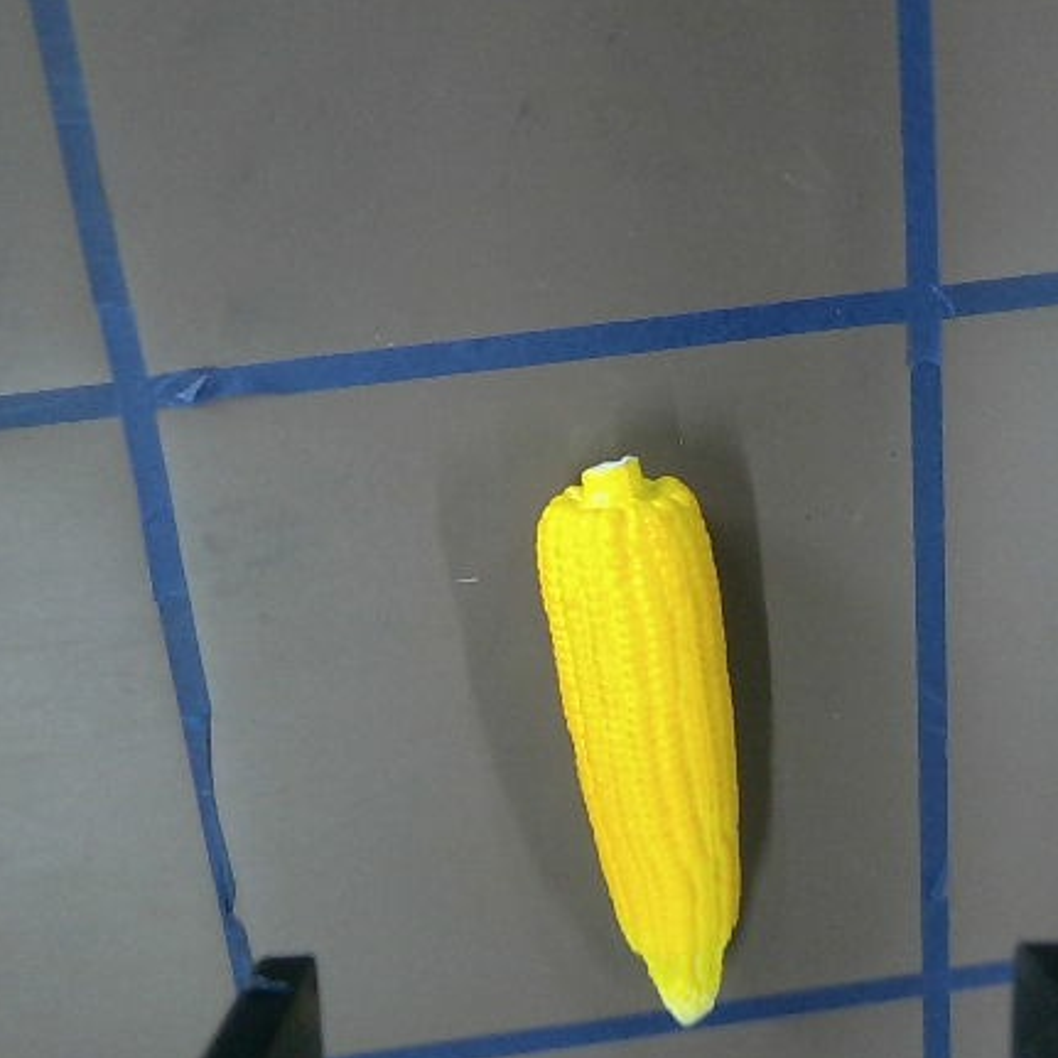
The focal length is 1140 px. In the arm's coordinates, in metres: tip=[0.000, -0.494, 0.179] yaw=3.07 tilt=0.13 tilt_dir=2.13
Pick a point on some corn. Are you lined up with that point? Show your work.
Corn: at (644, 735)
Going straight down, the gripper lands at: (575, 648)
Error right in the image ~ 0.019 m
Error up in the image ~ -0.026 m
Image right, in the arm's axes = (cos(yaw), sin(yaw)) = (cos(3.07), sin(3.07)) = (-0.997, 0.072)
Image up, in the arm's axes = (-sin(yaw), cos(yaw)) = (-0.072, -0.997)
Move = error right * image right + error up * image up = 0.019 * (-0.997, 0.072) + (-0.026) * (-0.072, -0.997) = (-0.017, 0.027) m
New position = tip + move = (0.000, -0.494) + (-0.017, 0.027) = (-0.017, -0.467) m
Length of the move = sqrt((-0.017)**2 + 0.027**2) = 0.032 m
Lined up (within 0.02 m)? 0.032 >= 0.02, so no
